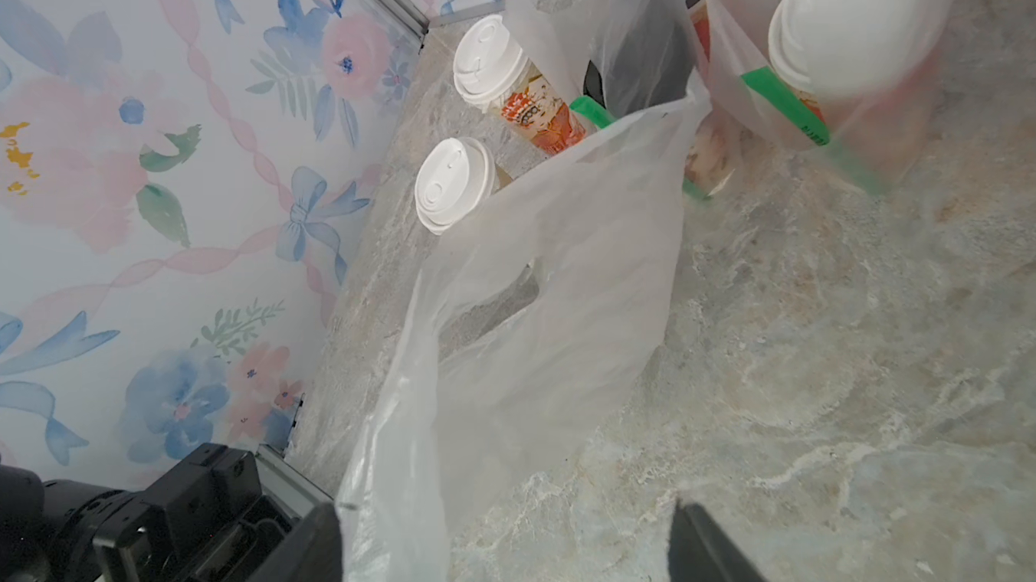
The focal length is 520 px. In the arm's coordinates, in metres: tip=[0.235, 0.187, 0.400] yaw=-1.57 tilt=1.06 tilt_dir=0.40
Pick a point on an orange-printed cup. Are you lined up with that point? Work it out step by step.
Orange-printed cup: pixel (504, 86)
Where the gripper would land, going straight down: (821, 526)
Gap right in the image ≈ -0.164 m
Gap up in the image ≈ 0.342 m
Image right, in the arm's axes = (cos(yaw), sin(yaw)) = (cos(-1.57), sin(-1.57)) = (0.001, -1.000)
Image up, in the arm's axes = (-sin(yaw), cos(yaw)) = (1.000, 0.001)
Move = gap right · image right + gap up · image up = -0.164 · (0.001, -1.000) + 0.342 · (1.000, 0.001) = (0.342, 0.164) m
Target = tip + move = (0.235, 0.187) + (0.342, 0.164) = (0.577, 0.351) m
Length of the move = √(0.342² + 0.164²) = 0.379 m
Lined up (within 0.02 m)? 0.379 ≥ 0.02, so no
